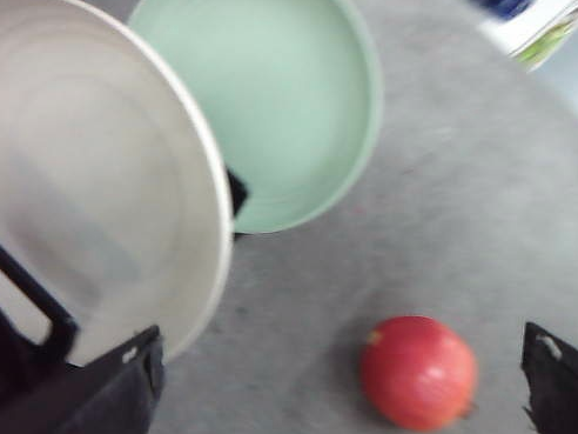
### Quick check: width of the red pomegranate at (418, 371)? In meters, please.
0.08 meters

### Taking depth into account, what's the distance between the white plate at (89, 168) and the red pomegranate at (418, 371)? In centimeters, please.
25 centimeters

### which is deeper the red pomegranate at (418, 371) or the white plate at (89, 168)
the red pomegranate

